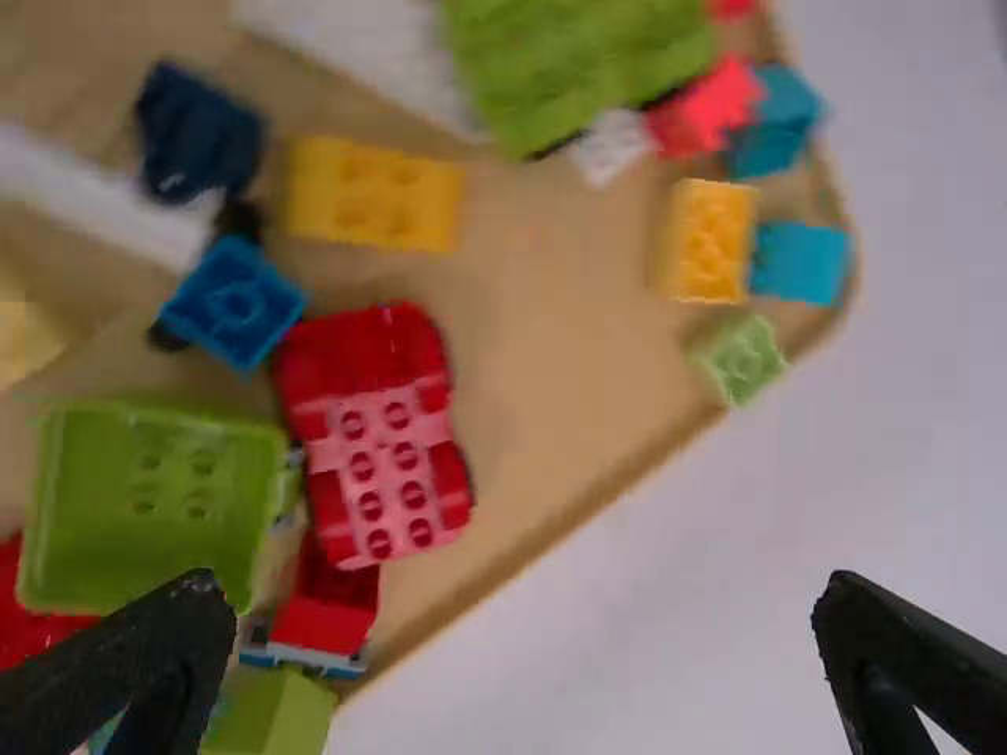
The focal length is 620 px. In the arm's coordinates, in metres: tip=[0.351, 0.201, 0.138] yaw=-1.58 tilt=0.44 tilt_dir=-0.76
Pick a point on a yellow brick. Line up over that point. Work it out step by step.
Yellow brick: pixel (373, 191)
Spot straight below the gripper: (404, 430)
Gap right in the image ≈ -0.008 m
Gap up in the image ≈ 0.084 m
Image right, in the arm's axes = (cos(yaw), sin(yaw)) = (cos(-1.58), sin(-1.58)) = (-0.009, -1.000)
Image up, in the arm's axes = (-sin(yaw), cos(yaw)) = (1.000, -0.009)
Move = gap right × image right + gap up × image up = -0.008 × (-0.009, -1.000) + 0.084 × (1.000, -0.009) = (0.084, 0.007) m
Target = tip + move = (0.351, 0.201) + (0.084, 0.007) = (0.435, 0.208) m
Length of the move = √(0.084² + 0.007²) = 0.084 m
Lined up before the move (within 0.02 m)? 0.084 ≥ 0.02, so no
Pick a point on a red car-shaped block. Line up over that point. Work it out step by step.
Red car-shaped block: pixel (381, 433)
Spot straight below the gripper: (404, 430)
Gap right in the image ≈ -0.008 m
Gap up in the image ≈ 0.000 m
Image right, in the arm's axes = (cos(yaw), sin(yaw)) = (cos(-1.58), sin(-1.58)) = (-0.009, -1.000)
Image up, in the arm's axes = (-sin(yaw), cos(yaw)) = (1.000, -0.009)
Move = gap right × image right + gap up × image up = -0.008 × (-0.009, -1.000) + 0.000 × (1.000, -0.009) = (0.000, 0.008) m
Target = tip + move = (0.351, 0.201) + (0.000, 0.008) = (0.351, 0.209) m
Length of the move = √(0.000² + 0.008²) = 0.008 m
Lined up before the move (within 0.02 m)? 0.008 < 0.02, so yes
